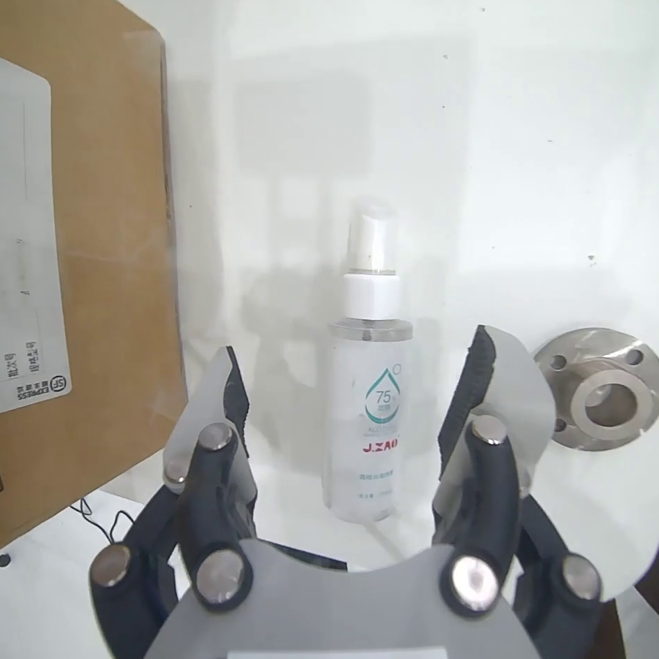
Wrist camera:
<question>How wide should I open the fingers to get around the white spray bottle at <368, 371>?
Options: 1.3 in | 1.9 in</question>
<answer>1.3 in</answer>
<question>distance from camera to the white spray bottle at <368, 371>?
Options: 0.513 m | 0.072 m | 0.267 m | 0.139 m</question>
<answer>0.139 m</answer>
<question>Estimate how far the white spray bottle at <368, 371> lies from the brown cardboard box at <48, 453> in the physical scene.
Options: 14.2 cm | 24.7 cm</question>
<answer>14.2 cm</answer>
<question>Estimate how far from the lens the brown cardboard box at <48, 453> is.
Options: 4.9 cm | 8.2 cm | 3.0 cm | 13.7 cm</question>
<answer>13.7 cm</answer>
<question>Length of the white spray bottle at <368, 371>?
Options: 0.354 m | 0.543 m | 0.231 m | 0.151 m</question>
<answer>0.151 m</answer>
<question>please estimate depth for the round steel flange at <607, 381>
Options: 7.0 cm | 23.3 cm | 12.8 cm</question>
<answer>12.8 cm</answer>
